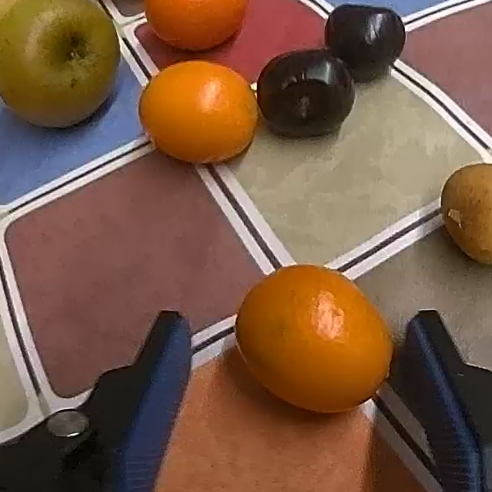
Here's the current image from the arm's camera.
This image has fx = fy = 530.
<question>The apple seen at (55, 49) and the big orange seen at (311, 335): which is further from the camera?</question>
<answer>the apple</answer>
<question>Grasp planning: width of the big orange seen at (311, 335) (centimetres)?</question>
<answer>2.9 centimetres</answer>
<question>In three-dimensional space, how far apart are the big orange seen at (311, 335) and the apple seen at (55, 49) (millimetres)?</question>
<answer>123 millimetres</answer>
